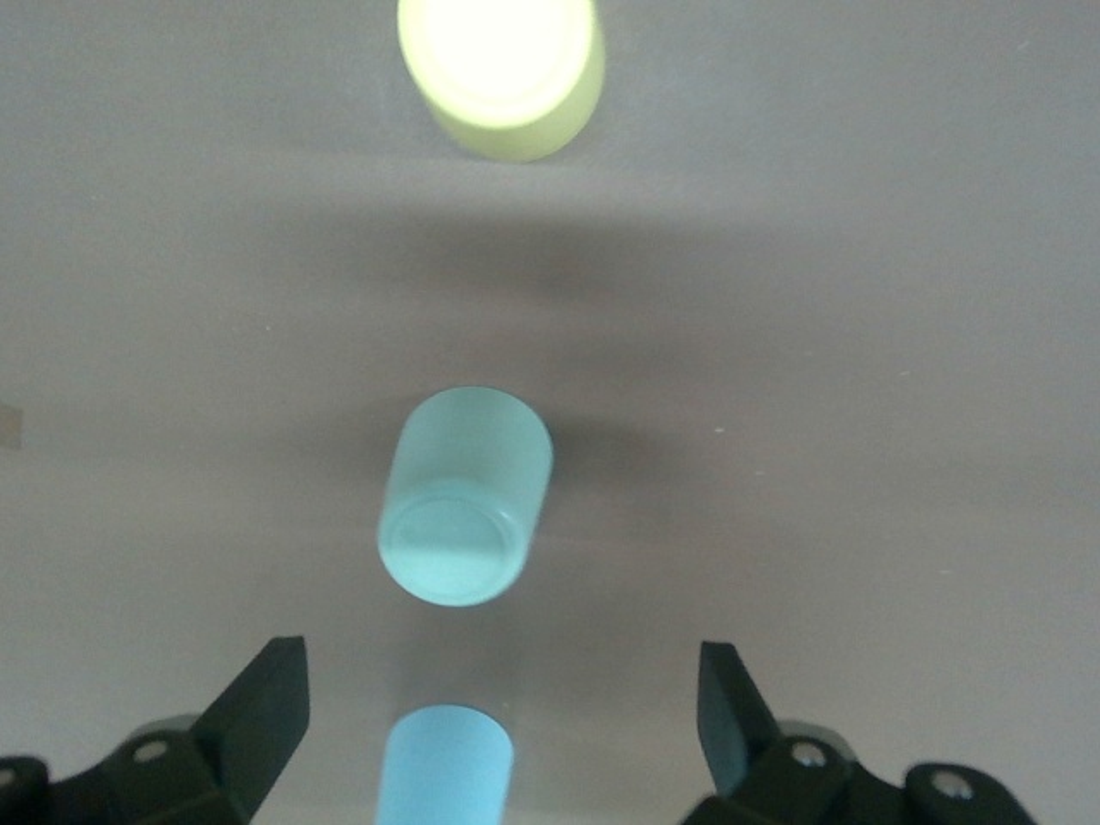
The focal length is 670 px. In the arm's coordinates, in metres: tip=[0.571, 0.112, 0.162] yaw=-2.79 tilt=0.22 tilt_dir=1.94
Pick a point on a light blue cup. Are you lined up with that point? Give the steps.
Light blue cup: pixel (475, 451)
Where the gripper would land: (523, 469)
Gap right in the picture ≈ -0.019 m
Gap up in the picture ≈ 0.008 m
Picture right, in the arm's axes = (cos(yaw), sin(yaw)) = (cos(-2.79), sin(-2.79)) = (-0.939, -0.344)
Picture up, in the arm's axes = (-sin(yaw), cos(yaw)) = (0.344, -0.939)
Move = gap right × picture right + gap up × picture up = -0.019 × (-0.939, -0.344) + 0.008 × (0.344, -0.939) = (0.021, -0.001) m
New position = tip + move = (0.571, 0.112) + (0.021, -0.001) = (0.592, 0.111) m
Distance to move = √(0.021² + (-0.001)²) = 0.021 m
Lined up (within 0.02 m)? 0.021 ≥ 0.02, so no
